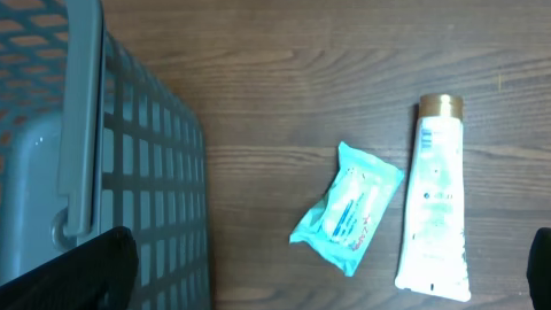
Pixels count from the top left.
Is the target, the teal plastic packet, left or right of where the fingers are?
Answer: right
In the gripper's frame of reference, is the white tube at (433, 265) up or down from the jaws' axis, and how much?
Answer: 23.5 cm down
Is the grey basket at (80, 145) less than 7.2 cm from where the fingers end? Answer yes or no.
Answer: no
The white tube is on the left or the right of the end effector?
Answer: right
